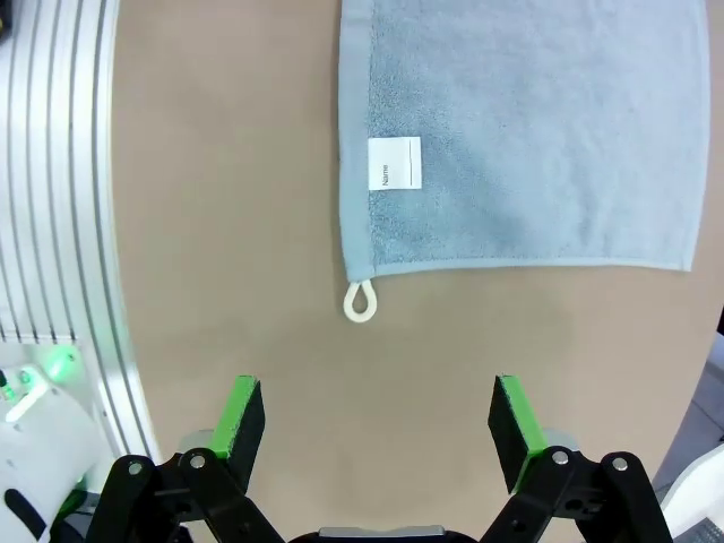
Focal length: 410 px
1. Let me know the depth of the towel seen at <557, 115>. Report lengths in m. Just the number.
0.25
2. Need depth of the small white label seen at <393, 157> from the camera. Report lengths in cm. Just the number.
24
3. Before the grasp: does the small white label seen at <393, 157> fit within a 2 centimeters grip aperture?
No.
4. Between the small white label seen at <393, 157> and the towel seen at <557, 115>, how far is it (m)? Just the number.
0.13
